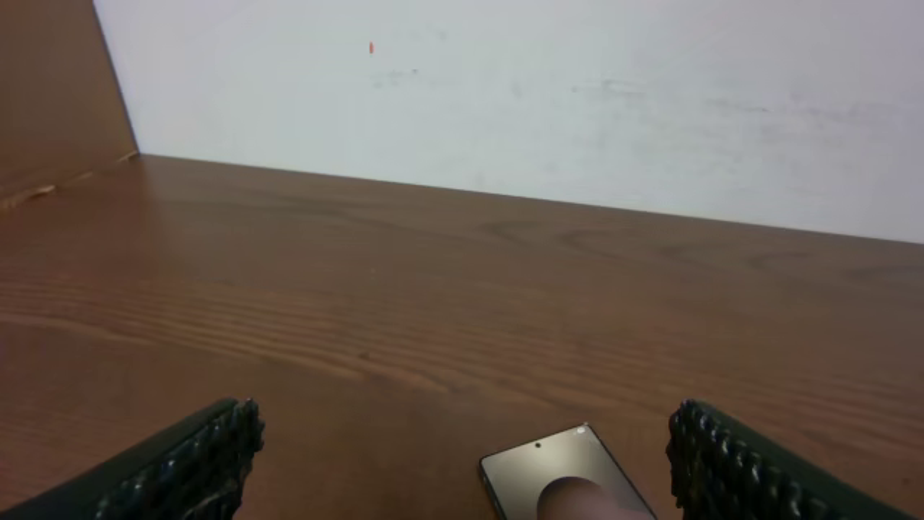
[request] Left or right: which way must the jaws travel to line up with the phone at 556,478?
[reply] right
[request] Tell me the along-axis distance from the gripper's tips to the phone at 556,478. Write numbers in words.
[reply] eleven centimetres
